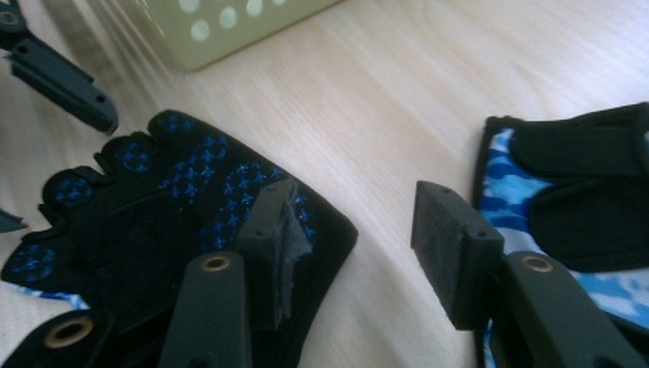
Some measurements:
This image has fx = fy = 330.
> Compare the depth of the point at [299, 336] and the point at [472, 339]. Which is farther?
point at [472, 339]
> What's the distance from my viewpoint to the point at [205, 170], in inches? Roughly is fine. Number only.
5
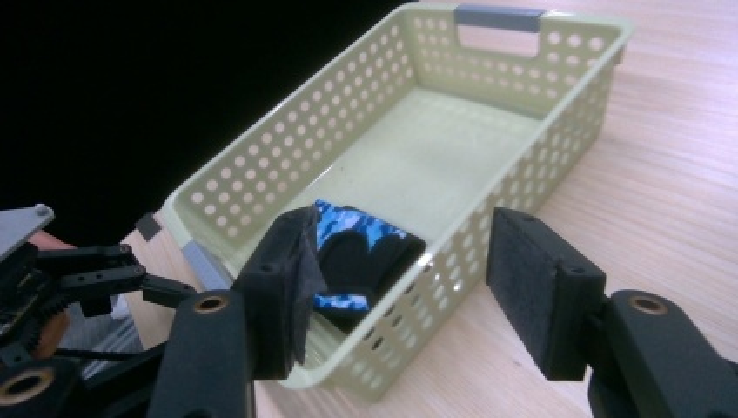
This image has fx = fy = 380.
> Compare the depth of the point at [347, 295] and the point at [409, 164]. Which is farther?
point at [409, 164]
> What's the distance from my viewpoint to the point at [552, 302], in inches? Roughly is fine. Number only.
3
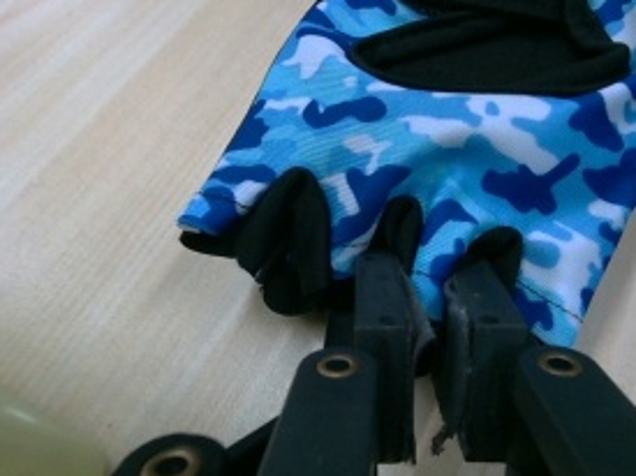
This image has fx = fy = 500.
> Compare the depth of the point at [359, 209] and the point at [403, 410]. Which is farther?
point at [359, 209]
> What's the distance from my viewpoint to the point at [40, 283], in inches? Roughly is fine. Number only.
6
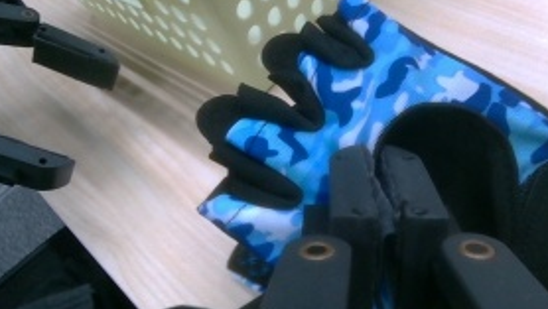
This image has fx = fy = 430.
> Compare the depth of the point at [71, 30] and the point at [259, 158]. Which is farther?
point at [71, 30]
> What's the distance from my viewpoint to the point at [166, 142], in inches? Roughly is fine. Number only.
10
